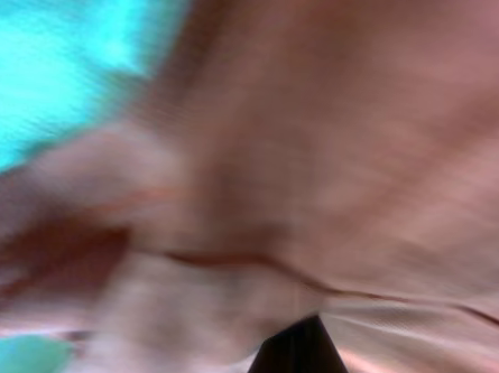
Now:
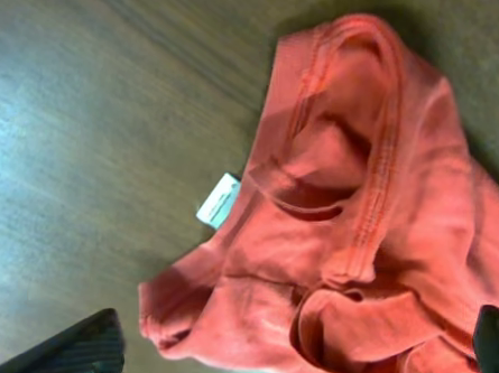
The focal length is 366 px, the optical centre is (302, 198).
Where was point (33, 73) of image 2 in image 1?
out of view
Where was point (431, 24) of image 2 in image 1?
out of view
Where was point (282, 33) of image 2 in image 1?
out of view
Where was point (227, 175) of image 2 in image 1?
out of view
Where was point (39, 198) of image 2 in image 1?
out of view
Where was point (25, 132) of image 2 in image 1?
out of view
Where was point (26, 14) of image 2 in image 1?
out of view
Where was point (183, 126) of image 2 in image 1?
out of view
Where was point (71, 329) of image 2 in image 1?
on the gripper
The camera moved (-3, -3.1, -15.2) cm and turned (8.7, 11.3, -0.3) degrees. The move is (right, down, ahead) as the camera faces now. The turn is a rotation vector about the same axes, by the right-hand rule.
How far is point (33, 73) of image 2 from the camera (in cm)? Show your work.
Match in image 1: out of view, so can't triangulate
Estimated depth ≈ 17.3 cm
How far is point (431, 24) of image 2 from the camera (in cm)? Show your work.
Match in image 1: out of view, so can't triangulate
Estimated depth ≈ 16.5 cm
